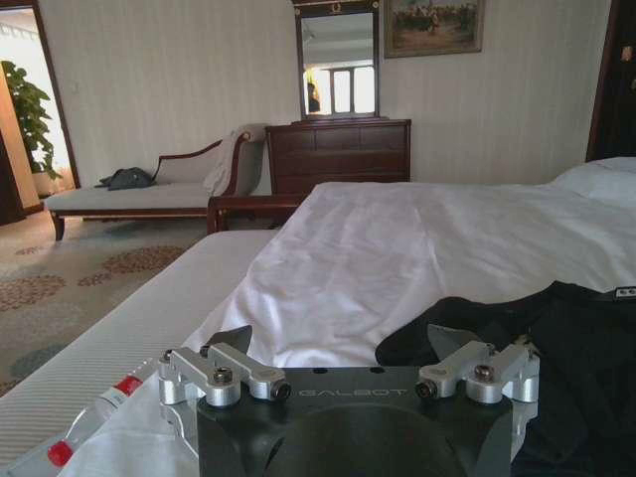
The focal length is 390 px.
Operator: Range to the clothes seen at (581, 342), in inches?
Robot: 15.8 in
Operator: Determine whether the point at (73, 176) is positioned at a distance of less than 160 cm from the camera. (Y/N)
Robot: N
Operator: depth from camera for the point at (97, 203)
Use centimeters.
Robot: 321.8 cm
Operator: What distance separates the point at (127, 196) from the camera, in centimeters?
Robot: 322.9 cm
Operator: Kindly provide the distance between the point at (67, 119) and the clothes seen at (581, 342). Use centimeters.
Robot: 451.2 cm
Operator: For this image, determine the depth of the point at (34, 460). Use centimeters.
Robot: 57.7 cm
